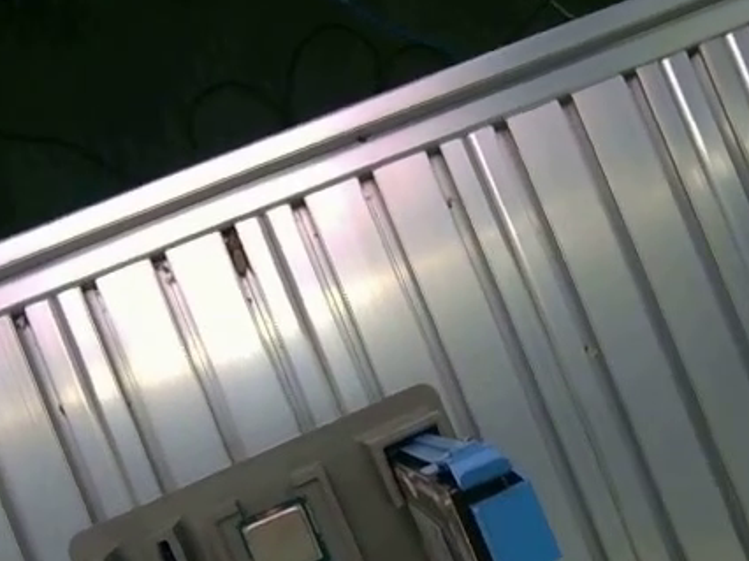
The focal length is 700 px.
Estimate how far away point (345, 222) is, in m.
0.38
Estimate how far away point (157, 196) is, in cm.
37.2
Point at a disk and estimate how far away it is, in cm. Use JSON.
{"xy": [501, 516], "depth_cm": 21.3}
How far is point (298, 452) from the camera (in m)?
0.36
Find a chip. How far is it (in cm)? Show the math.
Pixel: (282, 542)
Edges: (253, 556), (313, 531)
Size in pixels = √((313 - 253)² + (556 - 531)²) = 65 px
True size ≈ 3.2 cm
Depth = focal length × true size / size in pixels = 700 × 3.2 / 65 = 34.5 cm
